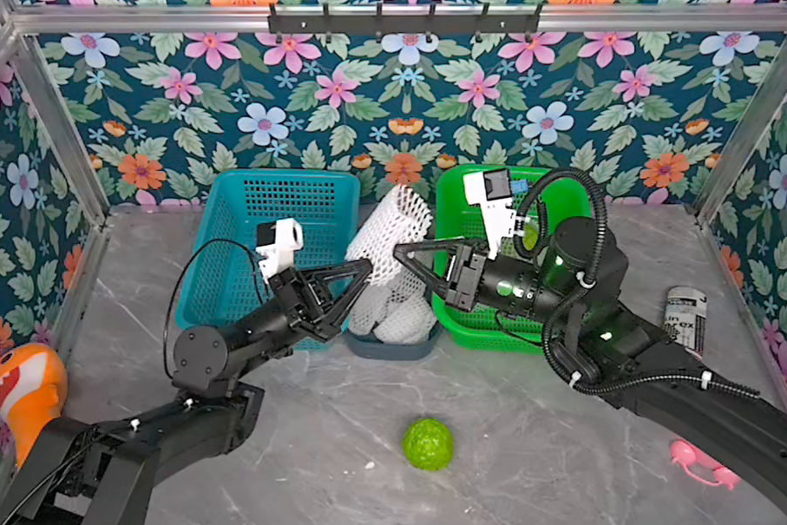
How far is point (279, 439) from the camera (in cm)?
93.4
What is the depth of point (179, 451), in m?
0.572
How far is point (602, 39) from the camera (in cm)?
99.4
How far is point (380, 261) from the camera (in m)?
0.690
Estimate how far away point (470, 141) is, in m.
1.149
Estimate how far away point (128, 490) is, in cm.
46.4
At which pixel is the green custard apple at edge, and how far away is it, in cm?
(429, 444), 87.0 cm
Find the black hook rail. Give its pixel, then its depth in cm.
(523, 22), 93.6 cm
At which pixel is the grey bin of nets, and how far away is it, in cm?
(367, 348), 102.3 cm
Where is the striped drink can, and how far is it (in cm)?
(687, 305), 104.1 cm
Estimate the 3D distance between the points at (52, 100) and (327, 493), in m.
0.769
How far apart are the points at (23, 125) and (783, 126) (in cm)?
124.2
